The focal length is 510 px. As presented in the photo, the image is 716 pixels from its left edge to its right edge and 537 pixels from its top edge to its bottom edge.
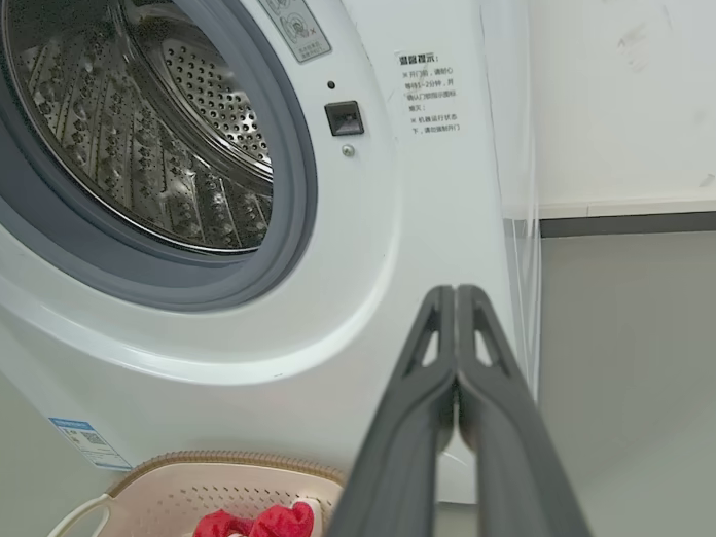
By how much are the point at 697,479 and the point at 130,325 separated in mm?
652

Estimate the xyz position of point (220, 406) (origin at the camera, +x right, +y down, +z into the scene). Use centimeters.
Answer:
(-14.5, 14.7, 57.3)

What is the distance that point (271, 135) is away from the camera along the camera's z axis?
0.365 metres

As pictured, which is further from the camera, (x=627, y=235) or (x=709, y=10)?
(x=627, y=235)

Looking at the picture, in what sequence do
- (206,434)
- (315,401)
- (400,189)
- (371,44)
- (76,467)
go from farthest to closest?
1. (76,467)
2. (206,434)
3. (315,401)
4. (400,189)
5. (371,44)

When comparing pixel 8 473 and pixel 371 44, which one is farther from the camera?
pixel 8 473

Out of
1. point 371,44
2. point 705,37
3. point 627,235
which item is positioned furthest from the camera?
point 627,235

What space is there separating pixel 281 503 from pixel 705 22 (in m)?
0.886

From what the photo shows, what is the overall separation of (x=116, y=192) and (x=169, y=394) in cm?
30.8

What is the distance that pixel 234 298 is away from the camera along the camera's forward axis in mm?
485

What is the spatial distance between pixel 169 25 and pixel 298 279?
54.0cm

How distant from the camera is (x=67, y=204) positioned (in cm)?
56.8

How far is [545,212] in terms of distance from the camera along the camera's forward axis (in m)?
0.960

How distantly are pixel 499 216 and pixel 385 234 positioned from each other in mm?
91

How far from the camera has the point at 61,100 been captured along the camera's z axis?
0.702 metres

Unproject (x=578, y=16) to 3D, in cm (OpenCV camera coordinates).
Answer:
(34.2, -39.8, 74.8)

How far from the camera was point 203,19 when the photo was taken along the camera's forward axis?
1.088ft

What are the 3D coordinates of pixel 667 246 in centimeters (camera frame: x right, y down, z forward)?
(57.7, -4.3, 87.2)

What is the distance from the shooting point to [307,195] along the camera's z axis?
394 millimetres

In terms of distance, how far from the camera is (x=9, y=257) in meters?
0.553

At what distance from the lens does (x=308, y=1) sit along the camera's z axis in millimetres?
306

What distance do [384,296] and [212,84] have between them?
1.898 ft

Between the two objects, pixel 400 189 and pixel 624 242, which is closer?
pixel 400 189
